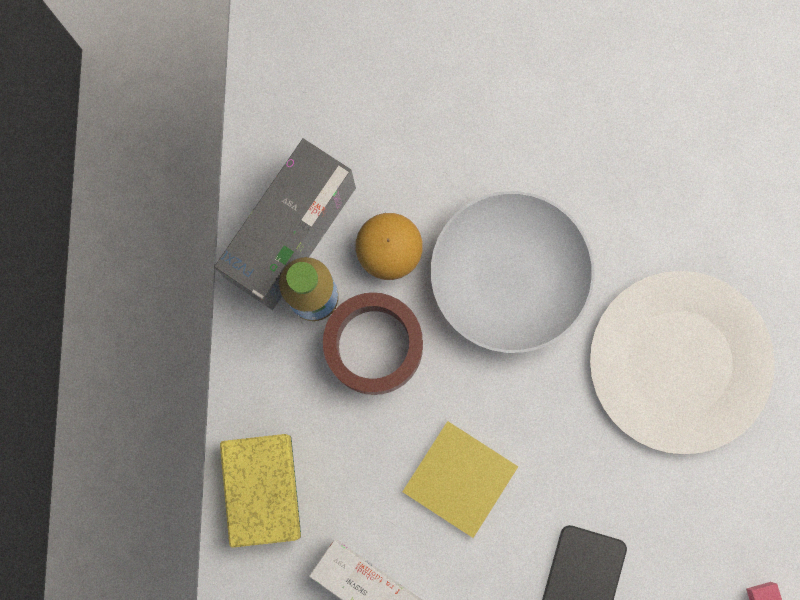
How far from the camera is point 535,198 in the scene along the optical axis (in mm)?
1457

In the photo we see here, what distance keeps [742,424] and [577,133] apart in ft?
1.176

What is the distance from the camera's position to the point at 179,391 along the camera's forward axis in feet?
7.166

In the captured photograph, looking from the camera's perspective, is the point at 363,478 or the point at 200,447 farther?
the point at 200,447

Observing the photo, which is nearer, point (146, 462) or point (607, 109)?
point (607, 109)

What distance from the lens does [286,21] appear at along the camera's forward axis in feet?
5.023

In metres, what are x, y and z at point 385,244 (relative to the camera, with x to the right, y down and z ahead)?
(-0.015, -0.057, 1.430)

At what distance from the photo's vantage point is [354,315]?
147.2 centimetres

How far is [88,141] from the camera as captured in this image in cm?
223.9

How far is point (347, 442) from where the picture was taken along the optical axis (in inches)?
57.88

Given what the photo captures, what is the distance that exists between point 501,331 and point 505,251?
0.089m

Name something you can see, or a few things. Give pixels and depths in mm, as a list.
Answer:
- plate (682, 362): 1471 mm
- tile (460, 479): 1454 mm

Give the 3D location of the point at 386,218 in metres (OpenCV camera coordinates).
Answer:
(-0.014, -0.085, 1.443)

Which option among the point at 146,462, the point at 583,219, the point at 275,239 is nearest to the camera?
the point at 275,239

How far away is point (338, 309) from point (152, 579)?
0.885 m

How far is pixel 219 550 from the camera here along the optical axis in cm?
145.8

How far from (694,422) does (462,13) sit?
512 mm

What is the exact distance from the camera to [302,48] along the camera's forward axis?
152.7cm
